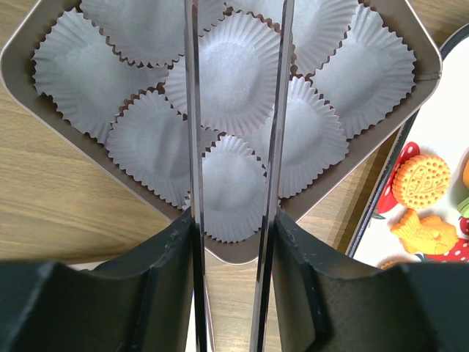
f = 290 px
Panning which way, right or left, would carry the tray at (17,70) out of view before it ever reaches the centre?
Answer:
Right
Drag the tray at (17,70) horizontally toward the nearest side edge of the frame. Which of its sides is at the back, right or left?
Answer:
Right
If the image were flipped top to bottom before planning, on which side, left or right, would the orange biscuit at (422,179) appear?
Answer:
Right
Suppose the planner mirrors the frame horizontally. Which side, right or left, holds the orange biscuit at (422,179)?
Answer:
Left
